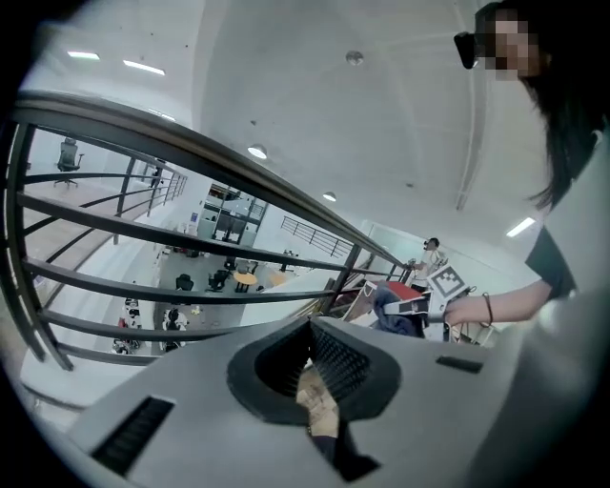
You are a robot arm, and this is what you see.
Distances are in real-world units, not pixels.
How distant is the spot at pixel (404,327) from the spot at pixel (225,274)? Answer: 5.52 m.
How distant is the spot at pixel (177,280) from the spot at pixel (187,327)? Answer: 1.55 m.
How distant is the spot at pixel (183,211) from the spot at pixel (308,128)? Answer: 7.01 m.
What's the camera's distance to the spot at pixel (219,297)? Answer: 0.45 m.
